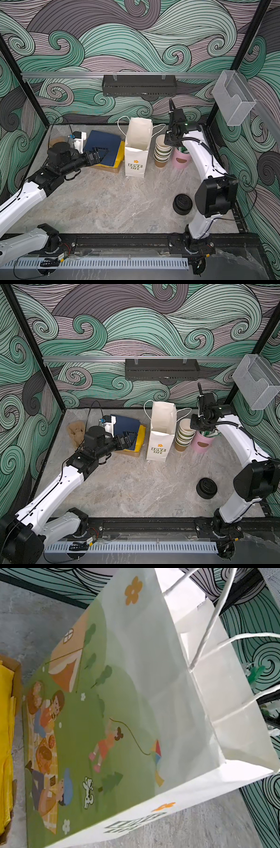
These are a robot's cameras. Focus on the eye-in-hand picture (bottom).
> Out of the upright white paper bag at (123,715) and the spot at (68,662), which is closer in?
upright white paper bag at (123,715)
> Determine the distance from the upright white paper bag at (123,715) to the spot at (226,831). I need it in millimetres. Digits only.
469
> Depth check: is the spot at (67,621) in front of the spot at (200,721) from the camera's point of view?
no
> The spot at (45,648) is how far from the camera? I need it in millimetres. Digits only.
488
> Tell me the distance from the viewpoint to the spot at (177,663). I need it in millimetres. Digits only.
210
> Which has the larger distance to the camera, the spot at (226,831) or the spot at (48,730)?
spot at (226,831)
